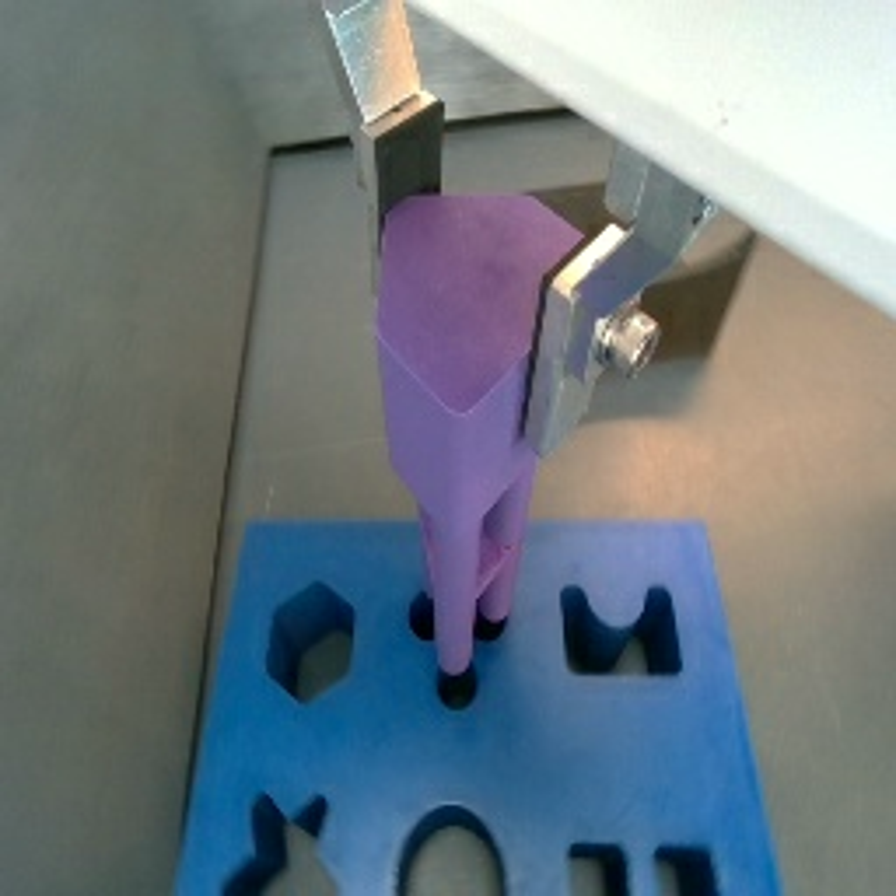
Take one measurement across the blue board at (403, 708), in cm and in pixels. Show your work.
True span ≈ 22.9 cm
Edge pixels: (211, 708), (743, 708)
Apparent span = 743 - 211 = 532 px
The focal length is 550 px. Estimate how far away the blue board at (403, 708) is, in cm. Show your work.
Depth = focal length * true span / apparent span = 550 * 22.9 / 532 = 23.7 cm
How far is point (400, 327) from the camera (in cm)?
14.1
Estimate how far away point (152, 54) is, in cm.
42.0
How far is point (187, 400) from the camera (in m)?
0.340
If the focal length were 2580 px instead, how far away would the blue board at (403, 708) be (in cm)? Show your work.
Depth = focal length * true span / apparent span = 2580 * 22.9 / 532 = 111.1 cm
